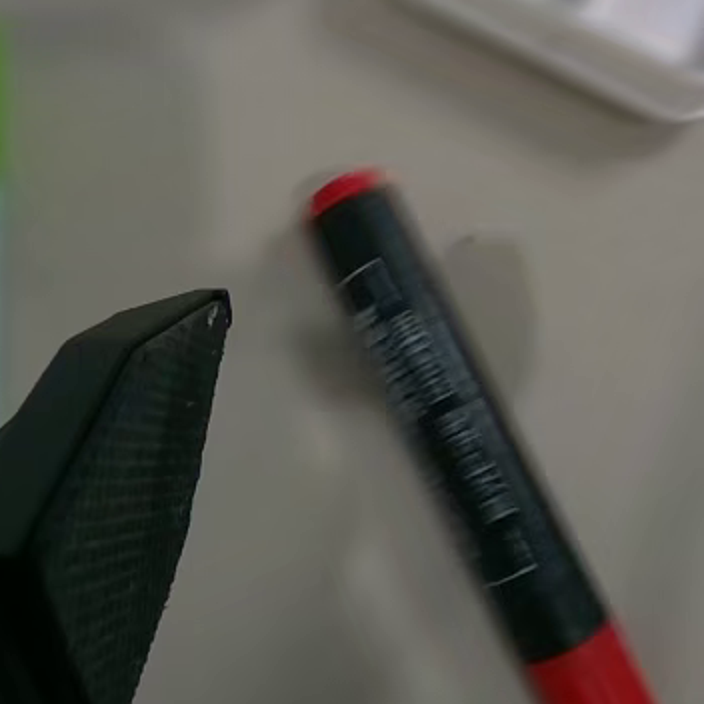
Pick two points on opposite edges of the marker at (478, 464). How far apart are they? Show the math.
Physical size ≈ 1.6 cm
Edge pixels: (434, 487), (519, 444)
Size in the image = √((519 - 434)² + (487 - 444)²) = 95 px
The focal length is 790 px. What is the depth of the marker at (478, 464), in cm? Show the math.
Depth = focal length × physical size / size in the image = 790 × 1.6 / 95 = 13.3 cm
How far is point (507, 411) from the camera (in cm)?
14.3
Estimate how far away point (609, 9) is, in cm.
16.4
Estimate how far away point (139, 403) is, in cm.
7.3
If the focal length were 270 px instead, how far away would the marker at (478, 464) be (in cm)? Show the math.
Depth = focal length × physical size / size in the image = 270 × 1.6 / 95 = 4.5 cm
